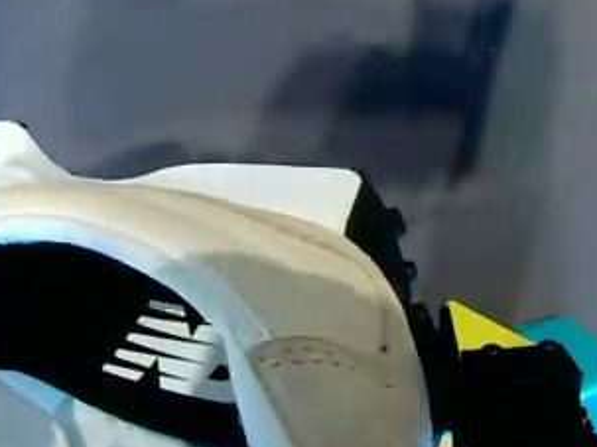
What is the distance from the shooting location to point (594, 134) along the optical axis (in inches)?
13.35

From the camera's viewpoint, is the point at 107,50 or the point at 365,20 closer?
the point at 365,20

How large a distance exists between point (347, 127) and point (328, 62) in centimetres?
6.3

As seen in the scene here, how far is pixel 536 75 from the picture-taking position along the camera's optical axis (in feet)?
1.107

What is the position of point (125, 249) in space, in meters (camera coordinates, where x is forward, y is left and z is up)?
(0.088, 0.039, -0.007)

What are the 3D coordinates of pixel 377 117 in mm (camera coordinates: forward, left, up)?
(362, -70, 96)

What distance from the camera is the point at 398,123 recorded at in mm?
361

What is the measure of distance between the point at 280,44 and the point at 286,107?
2.36 inches

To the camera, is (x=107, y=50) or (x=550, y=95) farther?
(x=107, y=50)

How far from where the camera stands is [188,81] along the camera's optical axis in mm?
377

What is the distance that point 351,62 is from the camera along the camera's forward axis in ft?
1.170

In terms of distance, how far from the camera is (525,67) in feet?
1.108

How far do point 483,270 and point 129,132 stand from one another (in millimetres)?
374

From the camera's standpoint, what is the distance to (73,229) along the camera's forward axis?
9.1 cm

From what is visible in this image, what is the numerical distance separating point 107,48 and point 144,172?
0.449ft

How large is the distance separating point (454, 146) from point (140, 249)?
1.092 ft

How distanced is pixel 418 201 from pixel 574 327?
0.207 metres

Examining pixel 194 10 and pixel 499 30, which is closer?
pixel 499 30

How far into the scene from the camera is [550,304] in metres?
0.372

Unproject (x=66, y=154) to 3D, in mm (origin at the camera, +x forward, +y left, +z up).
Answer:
(404, 260, 59)

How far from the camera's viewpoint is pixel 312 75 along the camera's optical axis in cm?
36.3
